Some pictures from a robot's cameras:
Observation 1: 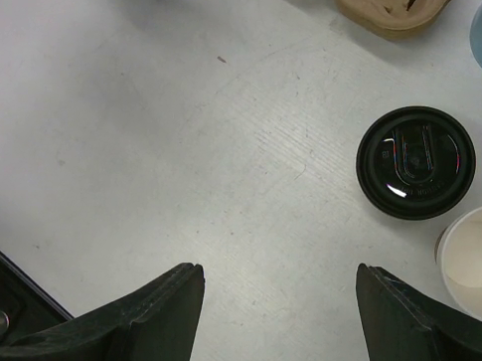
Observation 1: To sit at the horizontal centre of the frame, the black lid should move left.
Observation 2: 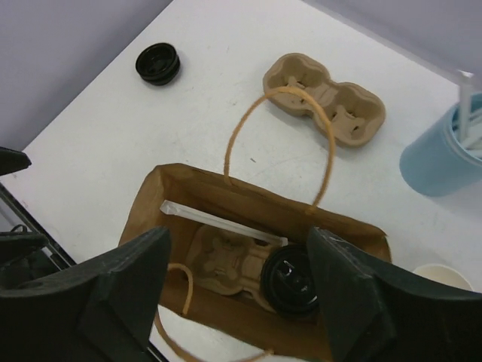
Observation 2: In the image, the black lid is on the left.
